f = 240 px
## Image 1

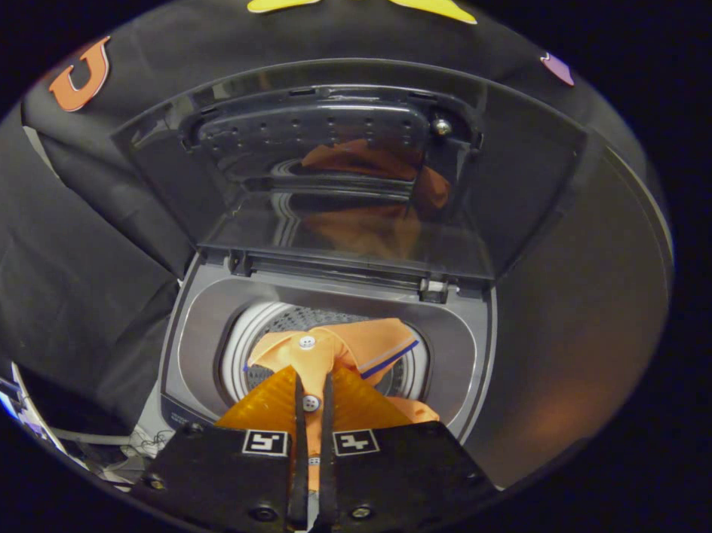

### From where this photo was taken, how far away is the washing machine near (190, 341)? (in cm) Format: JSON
{"result_cm": 21.0}

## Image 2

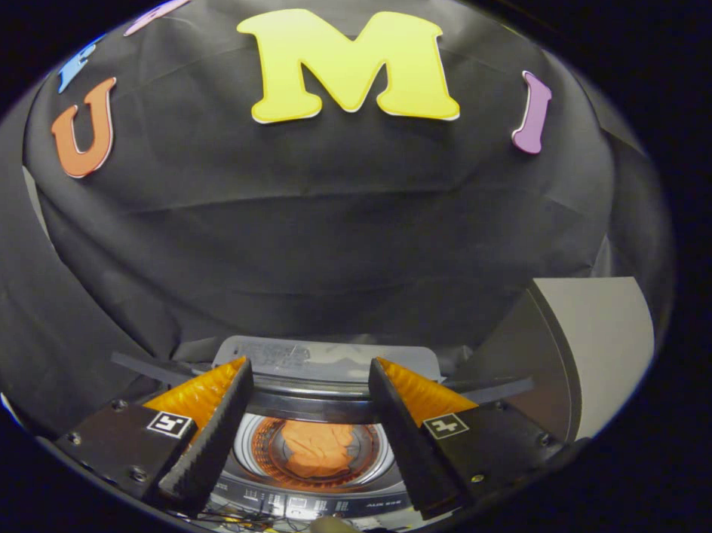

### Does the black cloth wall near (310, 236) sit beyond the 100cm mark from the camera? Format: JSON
{"result": false}

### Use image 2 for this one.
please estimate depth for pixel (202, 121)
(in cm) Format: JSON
{"result_cm": 29.6}

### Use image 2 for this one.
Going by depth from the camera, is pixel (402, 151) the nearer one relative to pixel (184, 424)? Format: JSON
{"result": false}

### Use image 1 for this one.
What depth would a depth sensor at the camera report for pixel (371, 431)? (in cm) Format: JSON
{"result_cm": 6.6}

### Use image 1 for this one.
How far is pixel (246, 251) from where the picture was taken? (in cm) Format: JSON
{"result_cm": 23.5}

